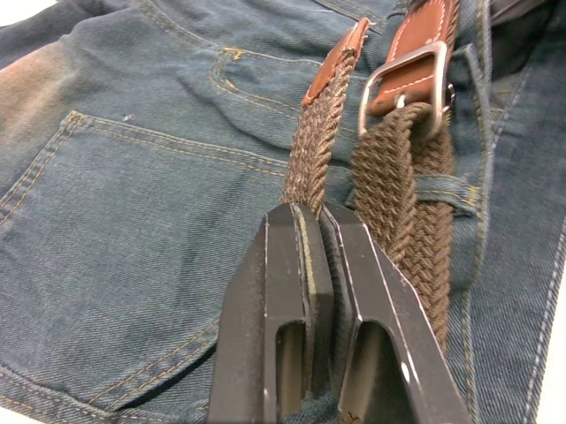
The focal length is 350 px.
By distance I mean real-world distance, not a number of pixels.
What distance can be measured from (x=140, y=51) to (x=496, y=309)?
11.13 inches

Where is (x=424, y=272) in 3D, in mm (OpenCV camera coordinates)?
(42, 18, 101)

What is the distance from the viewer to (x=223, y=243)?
7.22 inches

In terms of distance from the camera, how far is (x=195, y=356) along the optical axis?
0.154 meters

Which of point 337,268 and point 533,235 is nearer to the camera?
point 337,268

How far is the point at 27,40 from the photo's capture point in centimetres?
29.2

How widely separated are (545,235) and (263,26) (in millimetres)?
220

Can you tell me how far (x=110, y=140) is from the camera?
0.744 ft

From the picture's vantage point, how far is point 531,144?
0.175m

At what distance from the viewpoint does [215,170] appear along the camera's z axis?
0.203m

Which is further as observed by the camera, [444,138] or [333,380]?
[444,138]

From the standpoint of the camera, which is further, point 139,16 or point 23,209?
point 139,16

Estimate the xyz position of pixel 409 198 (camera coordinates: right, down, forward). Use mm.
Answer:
(38, -4, 101)

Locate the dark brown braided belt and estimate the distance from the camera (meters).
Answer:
(313,147), 0.098 meters

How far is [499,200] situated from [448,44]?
0.084 m

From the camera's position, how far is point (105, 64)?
0.255 metres

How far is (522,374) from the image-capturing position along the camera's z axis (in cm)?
13.1

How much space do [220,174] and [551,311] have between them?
0.169 metres
